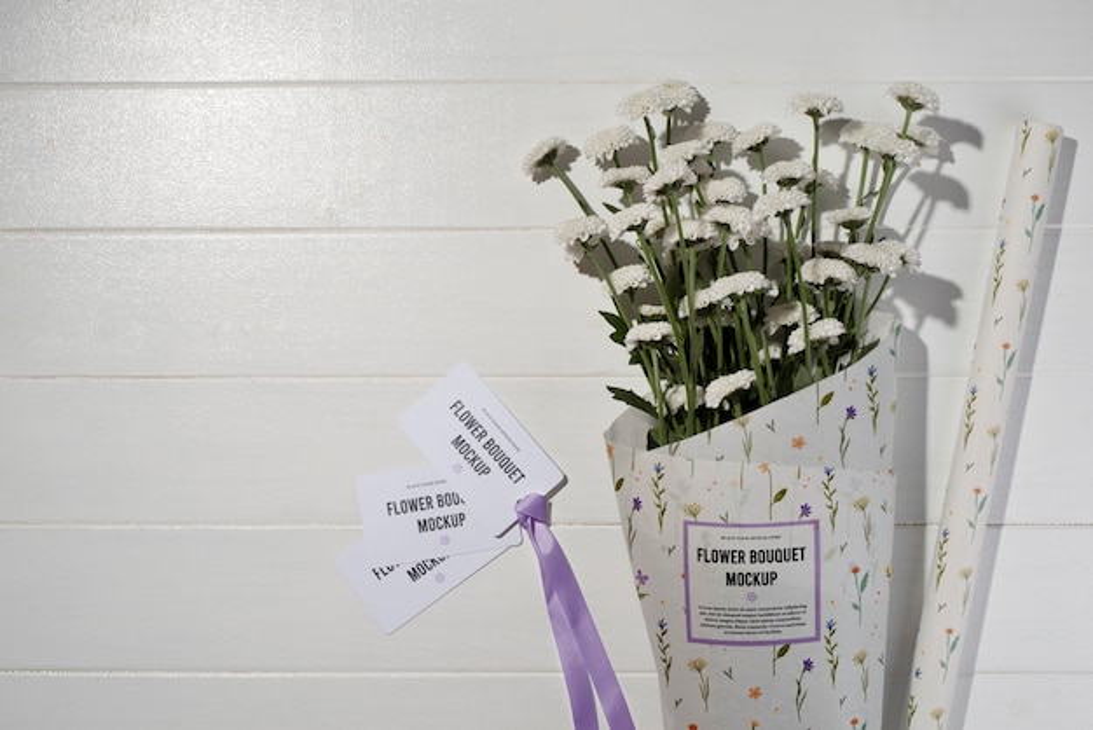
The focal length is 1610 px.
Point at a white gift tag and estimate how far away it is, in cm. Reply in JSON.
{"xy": [481, 447], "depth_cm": 99.6}
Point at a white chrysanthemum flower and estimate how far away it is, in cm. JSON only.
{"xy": [659, 100], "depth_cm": 91.9}
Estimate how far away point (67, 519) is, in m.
1.015
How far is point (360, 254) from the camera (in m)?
0.997
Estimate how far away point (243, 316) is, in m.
1.003
